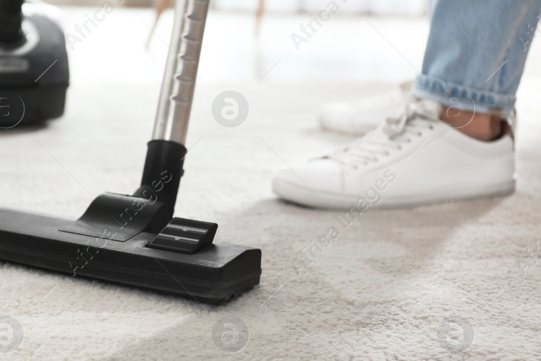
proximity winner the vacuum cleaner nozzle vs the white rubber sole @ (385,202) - the vacuum cleaner nozzle
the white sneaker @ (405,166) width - 0.11 m
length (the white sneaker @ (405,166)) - 0.28 m
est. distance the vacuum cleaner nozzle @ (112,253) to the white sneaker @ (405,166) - 0.43 m
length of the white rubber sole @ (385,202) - 0.26 m
